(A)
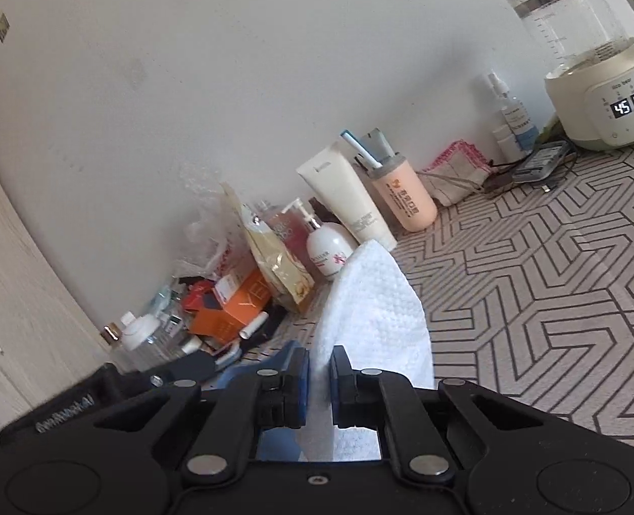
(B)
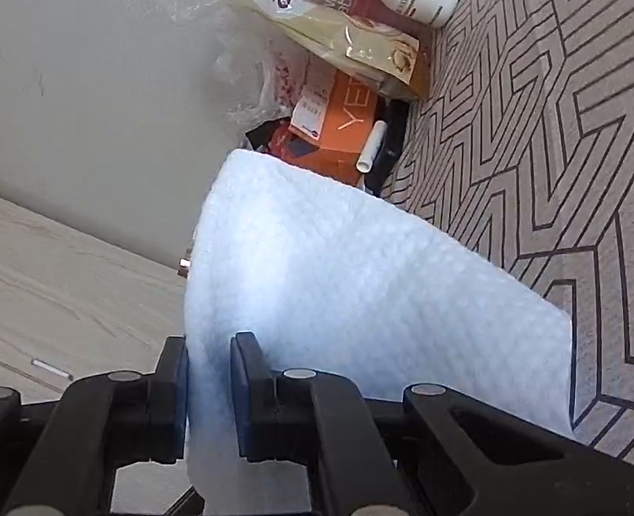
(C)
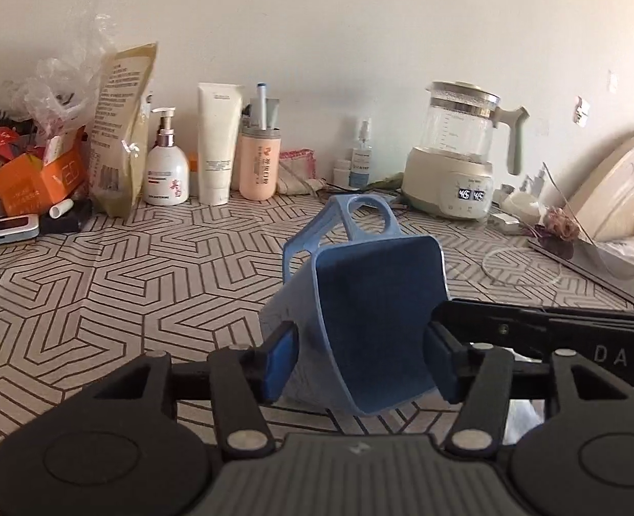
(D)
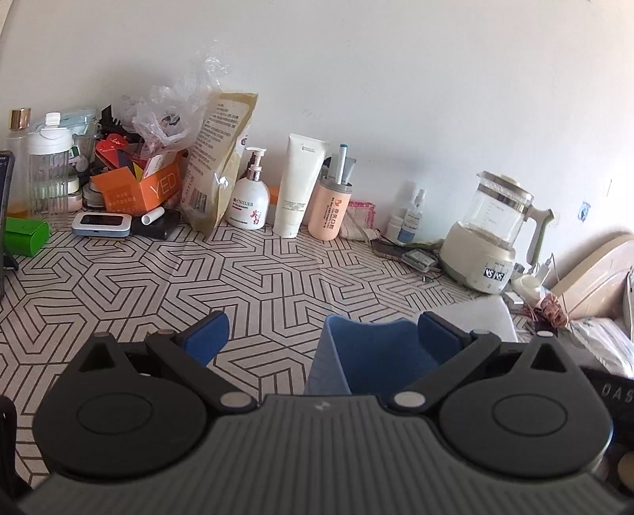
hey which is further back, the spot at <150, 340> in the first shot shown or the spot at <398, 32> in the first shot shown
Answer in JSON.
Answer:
{"answer": "spot at <150, 340> in the first shot shown"}
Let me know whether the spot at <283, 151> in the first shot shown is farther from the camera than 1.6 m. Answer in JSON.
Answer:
{"answer": false}
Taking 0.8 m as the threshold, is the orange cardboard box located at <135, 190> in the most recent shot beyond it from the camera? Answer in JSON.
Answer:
{"answer": false}
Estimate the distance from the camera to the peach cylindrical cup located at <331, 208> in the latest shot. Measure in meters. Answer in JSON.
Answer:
{"answer_m": 0.528}
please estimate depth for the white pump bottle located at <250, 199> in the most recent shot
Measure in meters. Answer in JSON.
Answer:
{"answer_m": 0.488}
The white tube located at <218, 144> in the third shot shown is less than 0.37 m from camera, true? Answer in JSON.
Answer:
{"answer": false}
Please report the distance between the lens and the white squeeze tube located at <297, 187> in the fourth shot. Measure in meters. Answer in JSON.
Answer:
{"answer_m": 0.497}
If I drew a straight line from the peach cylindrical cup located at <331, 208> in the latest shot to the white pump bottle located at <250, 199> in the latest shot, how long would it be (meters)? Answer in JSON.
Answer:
{"answer_m": 0.143}
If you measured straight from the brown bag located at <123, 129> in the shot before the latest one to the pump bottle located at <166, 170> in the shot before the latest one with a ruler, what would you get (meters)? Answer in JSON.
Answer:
{"answer_m": 0.110}
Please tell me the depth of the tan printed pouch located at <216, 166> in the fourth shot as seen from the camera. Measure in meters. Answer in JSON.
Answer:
{"answer_m": 0.389}
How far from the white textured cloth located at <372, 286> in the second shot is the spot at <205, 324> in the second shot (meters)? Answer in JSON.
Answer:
{"answer_m": 0.044}
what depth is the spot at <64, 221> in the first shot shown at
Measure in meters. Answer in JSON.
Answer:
{"answer_m": 0.940}
